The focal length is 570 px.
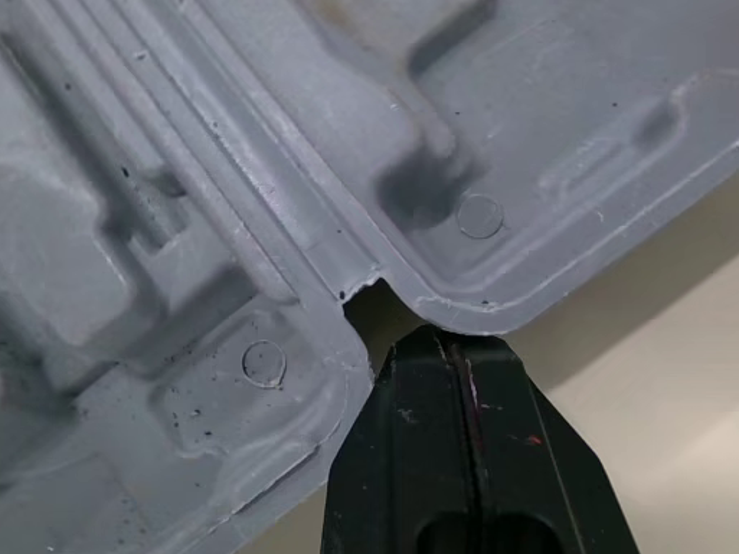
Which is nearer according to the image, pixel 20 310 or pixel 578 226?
pixel 578 226

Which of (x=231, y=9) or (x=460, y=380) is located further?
(x=231, y=9)

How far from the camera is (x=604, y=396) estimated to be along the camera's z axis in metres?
0.105

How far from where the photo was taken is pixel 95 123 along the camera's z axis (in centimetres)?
10.8

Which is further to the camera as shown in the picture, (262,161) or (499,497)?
(262,161)

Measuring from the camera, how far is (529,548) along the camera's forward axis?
0.183 ft

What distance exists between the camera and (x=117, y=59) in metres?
0.101

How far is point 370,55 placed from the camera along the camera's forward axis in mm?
99

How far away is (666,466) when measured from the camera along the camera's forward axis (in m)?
0.102

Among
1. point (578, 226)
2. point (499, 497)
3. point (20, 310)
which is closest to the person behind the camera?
point (499, 497)

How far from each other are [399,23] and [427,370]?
62 millimetres

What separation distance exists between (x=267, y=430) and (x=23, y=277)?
52mm

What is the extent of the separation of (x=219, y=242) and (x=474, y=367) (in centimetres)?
5.0

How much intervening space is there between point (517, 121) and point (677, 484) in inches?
2.90

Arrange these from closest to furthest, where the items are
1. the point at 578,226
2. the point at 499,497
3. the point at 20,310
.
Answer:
the point at 499,497
the point at 578,226
the point at 20,310

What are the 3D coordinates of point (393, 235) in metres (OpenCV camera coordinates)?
(0.004, -0.006, 0.089)

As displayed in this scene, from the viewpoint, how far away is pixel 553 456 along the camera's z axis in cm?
6.2

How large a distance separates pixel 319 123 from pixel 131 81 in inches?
1.35

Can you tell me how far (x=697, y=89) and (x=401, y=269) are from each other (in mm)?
56

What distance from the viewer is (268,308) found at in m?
0.104

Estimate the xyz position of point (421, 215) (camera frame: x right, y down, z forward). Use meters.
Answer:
(0.009, -0.011, 0.098)

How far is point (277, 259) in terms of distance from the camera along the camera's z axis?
8.9 centimetres

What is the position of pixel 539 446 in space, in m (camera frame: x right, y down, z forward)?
(0.019, 0.019, 0.063)
